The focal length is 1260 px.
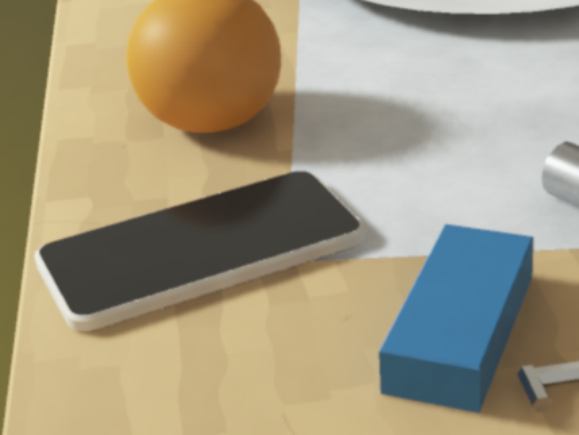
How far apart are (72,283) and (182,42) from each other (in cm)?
14.6

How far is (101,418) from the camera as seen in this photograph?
1.597ft

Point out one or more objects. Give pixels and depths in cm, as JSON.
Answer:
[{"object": "hex key", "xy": [571, 374], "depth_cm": 48.0}, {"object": "phone", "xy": [195, 249], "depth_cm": 56.7}]

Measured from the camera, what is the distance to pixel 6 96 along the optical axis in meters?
2.59

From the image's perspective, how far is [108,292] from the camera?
0.54m

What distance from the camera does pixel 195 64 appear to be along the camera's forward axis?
0.63m

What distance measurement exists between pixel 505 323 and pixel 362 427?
2.89 inches

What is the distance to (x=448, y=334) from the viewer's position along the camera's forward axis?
47.9 centimetres

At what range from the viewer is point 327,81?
0.72m

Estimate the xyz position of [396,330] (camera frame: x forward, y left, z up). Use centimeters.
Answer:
(48.4, -4.1, -4.3)

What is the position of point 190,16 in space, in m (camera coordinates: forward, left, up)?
(0.635, 0.050, 0.101)

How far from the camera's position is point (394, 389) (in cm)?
48.1

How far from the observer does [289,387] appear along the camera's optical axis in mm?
494
